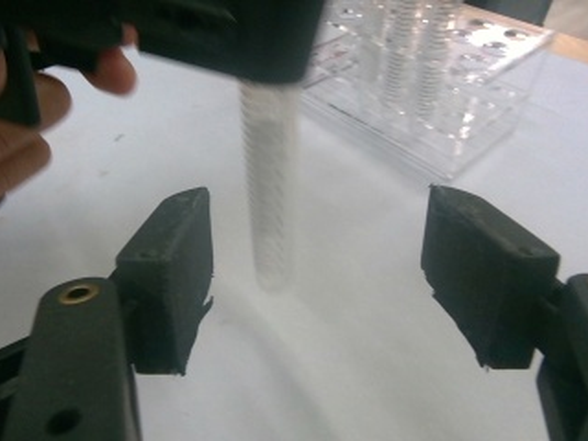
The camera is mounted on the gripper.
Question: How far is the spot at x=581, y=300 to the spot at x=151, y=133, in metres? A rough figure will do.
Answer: ~0.29 metres

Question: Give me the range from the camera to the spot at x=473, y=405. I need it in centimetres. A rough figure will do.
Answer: ~17 centimetres

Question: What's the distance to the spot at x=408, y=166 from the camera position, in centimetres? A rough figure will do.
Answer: ~27 centimetres

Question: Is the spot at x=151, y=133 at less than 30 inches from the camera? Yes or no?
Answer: yes

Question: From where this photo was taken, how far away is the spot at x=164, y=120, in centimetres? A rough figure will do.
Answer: ~31 centimetres

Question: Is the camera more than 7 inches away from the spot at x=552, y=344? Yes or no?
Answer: no

